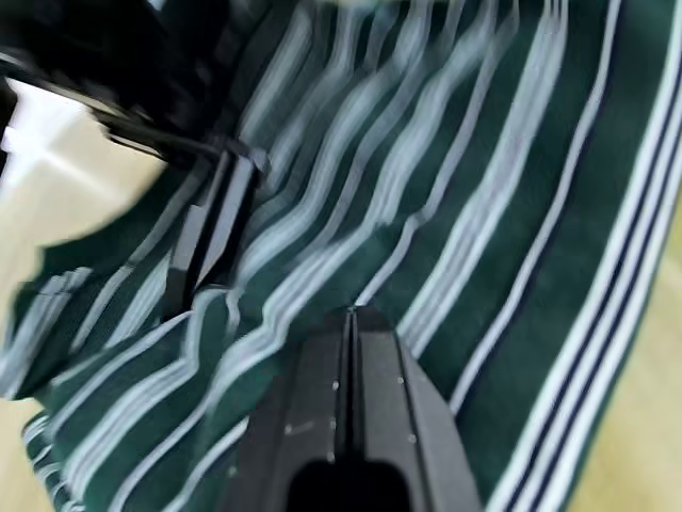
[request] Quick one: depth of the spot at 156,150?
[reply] 15.1 cm
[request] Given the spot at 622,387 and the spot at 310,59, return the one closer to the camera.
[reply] the spot at 622,387
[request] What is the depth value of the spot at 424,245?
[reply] 11.4 cm
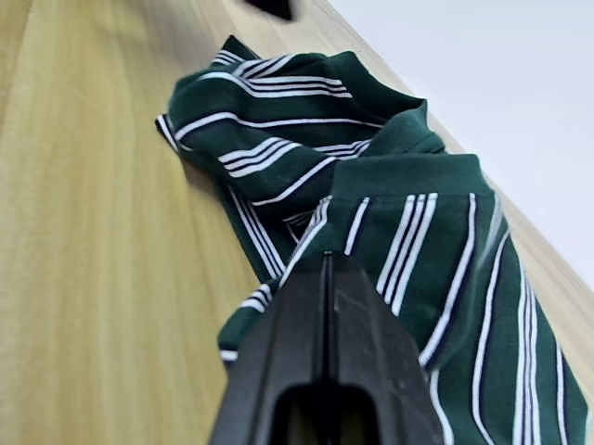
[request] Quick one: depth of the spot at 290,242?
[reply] 12.9 cm
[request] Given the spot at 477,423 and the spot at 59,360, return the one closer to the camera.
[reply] the spot at 59,360
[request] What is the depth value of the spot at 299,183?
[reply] 12.3 cm
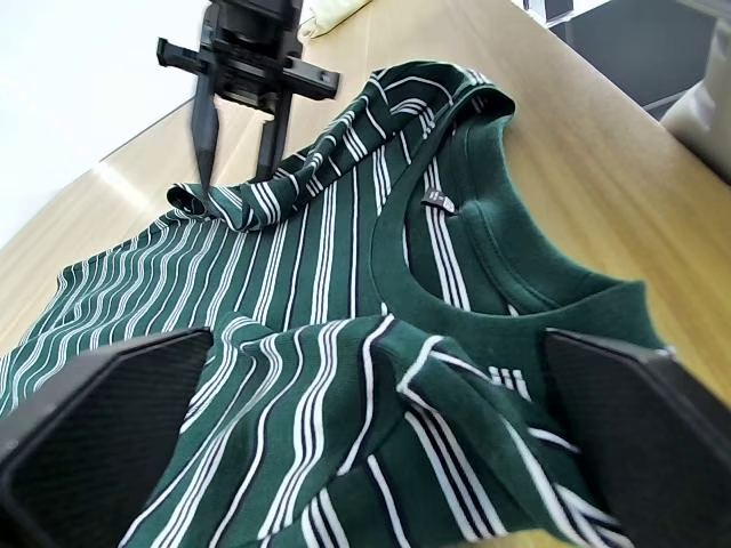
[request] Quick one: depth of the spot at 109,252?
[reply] 34.3 cm
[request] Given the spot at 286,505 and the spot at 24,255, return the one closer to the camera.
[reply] the spot at 286,505
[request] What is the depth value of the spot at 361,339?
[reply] 10.9 cm
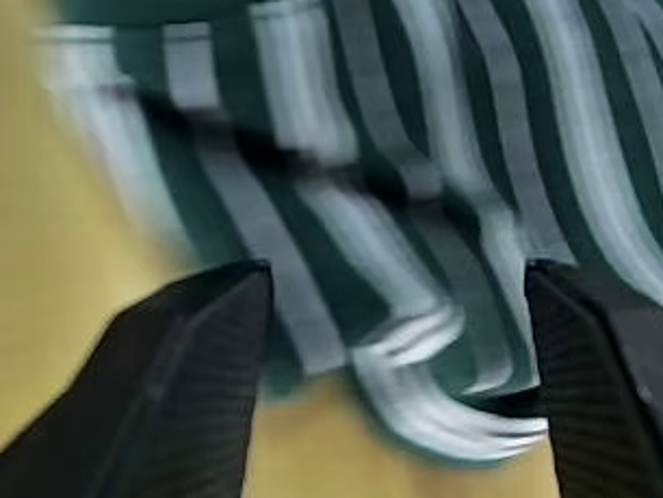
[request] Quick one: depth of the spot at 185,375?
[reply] 7.0 cm
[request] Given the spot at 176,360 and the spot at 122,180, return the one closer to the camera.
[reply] the spot at 176,360
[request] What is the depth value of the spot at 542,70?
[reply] 19.2 cm
